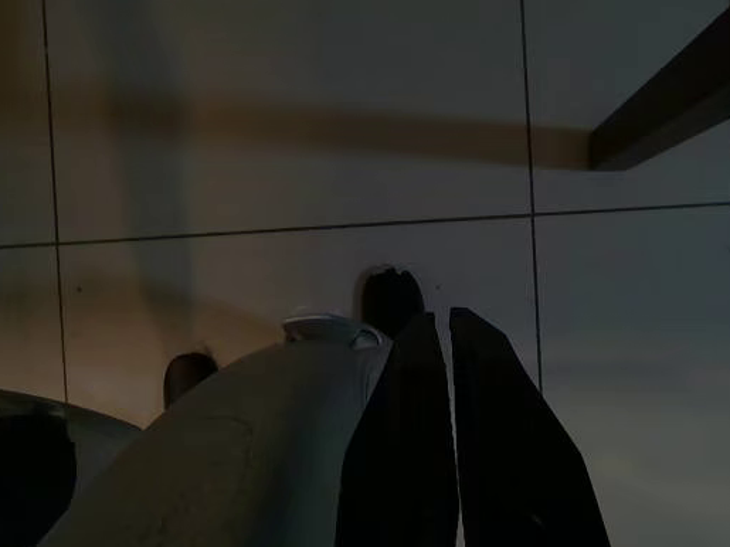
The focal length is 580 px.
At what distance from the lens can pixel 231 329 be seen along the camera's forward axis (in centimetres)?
68.7

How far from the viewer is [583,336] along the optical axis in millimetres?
637

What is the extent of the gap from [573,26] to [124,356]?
0.662 metres

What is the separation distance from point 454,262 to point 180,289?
330 mm

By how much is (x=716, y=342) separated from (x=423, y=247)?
0.350 metres

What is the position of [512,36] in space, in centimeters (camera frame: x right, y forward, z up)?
(16.9, 63.8, 27.3)

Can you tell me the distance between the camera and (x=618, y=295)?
0.631 meters

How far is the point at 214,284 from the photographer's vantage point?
68.9 cm

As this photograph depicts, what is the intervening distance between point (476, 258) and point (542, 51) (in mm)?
248

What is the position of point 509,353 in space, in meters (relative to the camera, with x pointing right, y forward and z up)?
(0.023, 0.088, -0.012)

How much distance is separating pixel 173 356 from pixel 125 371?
0.066 meters

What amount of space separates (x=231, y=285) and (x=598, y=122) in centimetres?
46.7

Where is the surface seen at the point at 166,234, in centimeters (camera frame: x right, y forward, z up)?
(-24.1, 69.7, 4.8)

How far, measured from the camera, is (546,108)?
635mm

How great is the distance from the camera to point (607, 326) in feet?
2.080

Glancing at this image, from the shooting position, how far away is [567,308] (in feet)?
2.092

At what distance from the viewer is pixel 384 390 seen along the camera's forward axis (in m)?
0.081

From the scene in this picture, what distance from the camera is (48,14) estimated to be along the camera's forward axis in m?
0.726
